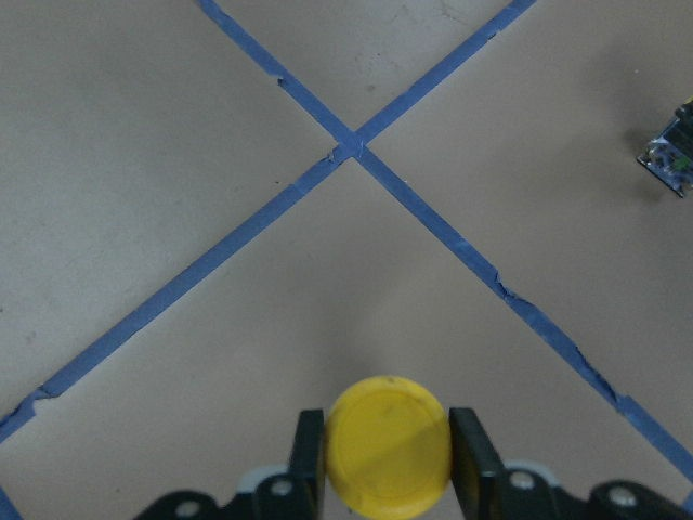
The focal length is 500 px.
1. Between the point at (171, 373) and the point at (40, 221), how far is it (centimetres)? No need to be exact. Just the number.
11
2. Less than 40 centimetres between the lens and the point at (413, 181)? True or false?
True
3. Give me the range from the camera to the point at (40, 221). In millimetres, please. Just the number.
265
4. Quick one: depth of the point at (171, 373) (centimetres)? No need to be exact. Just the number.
24
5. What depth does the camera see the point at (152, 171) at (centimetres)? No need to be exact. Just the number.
27
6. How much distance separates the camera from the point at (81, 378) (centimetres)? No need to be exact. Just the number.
24
